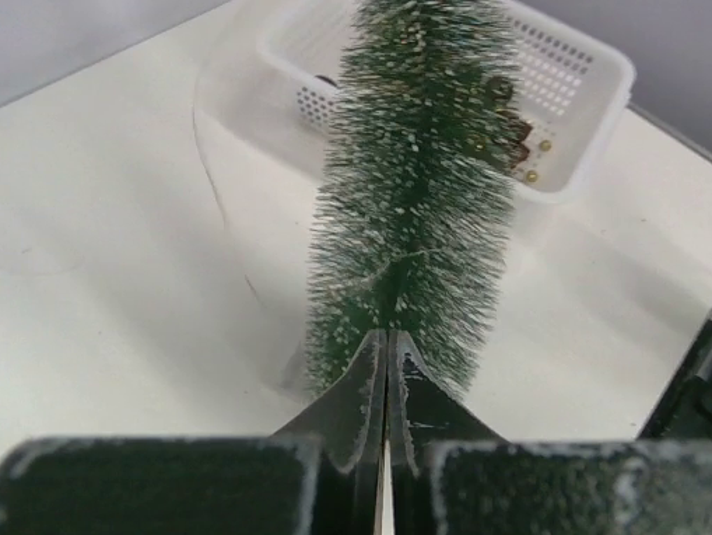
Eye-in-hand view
Of the point at (x=372, y=154) and the point at (x=494, y=373), nearest the camera position is the point at (x=372, y=154).
Comparing the point at (x=701, y=384) and the point at (x=463, y=219), the smaller distance from the camera belongs to the point at (x=463, y=219).
The camera is separated from the point at (x=645, y=226) by 60.5 cm.
